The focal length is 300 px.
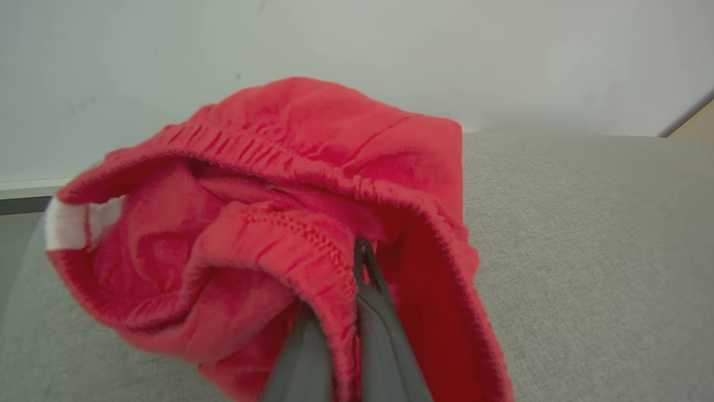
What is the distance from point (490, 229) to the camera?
0.186 m

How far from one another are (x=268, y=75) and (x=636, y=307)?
43.7cm

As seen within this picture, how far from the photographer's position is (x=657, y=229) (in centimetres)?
21.6

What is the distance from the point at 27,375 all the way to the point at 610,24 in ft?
2.364

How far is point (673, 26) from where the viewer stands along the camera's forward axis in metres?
0.474

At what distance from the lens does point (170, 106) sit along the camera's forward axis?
404 millimetres

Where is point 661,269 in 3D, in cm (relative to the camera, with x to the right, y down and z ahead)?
(20.3, 4.5, 18.8)

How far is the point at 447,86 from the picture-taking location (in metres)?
0.489

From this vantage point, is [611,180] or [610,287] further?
[611,180]

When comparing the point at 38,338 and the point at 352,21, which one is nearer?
the point at 38,338

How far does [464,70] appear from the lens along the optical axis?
0.473 metres

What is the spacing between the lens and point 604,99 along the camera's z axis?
0.582m

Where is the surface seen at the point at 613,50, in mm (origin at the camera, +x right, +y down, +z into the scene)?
(421, -249, 494)

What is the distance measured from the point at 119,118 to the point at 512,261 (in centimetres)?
49.1

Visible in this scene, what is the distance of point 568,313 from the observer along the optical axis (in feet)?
0.507

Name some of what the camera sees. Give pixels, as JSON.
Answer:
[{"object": "shorts", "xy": [280, 184]}]

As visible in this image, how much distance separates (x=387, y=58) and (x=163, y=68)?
28.6 centimetres

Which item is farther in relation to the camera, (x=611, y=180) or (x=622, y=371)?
(x=611, y=180)
